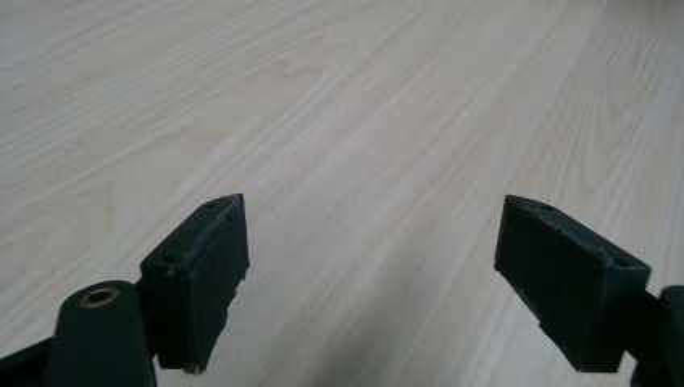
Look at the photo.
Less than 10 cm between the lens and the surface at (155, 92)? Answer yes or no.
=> no
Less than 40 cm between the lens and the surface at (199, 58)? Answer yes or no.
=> yes
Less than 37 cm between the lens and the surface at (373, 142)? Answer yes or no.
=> yes
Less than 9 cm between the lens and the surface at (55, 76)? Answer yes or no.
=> no
